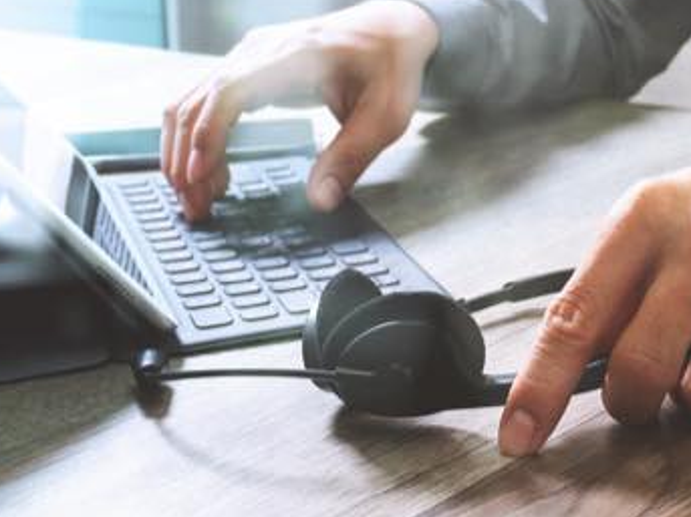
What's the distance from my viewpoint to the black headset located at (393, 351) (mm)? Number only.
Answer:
791
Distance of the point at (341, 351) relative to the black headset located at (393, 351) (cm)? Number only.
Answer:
2.5
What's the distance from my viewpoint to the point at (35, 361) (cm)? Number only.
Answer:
83.6
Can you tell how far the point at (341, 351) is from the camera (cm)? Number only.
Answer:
80.2
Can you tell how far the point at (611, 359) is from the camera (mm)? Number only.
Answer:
794
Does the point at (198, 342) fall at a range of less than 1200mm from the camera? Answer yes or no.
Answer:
yes
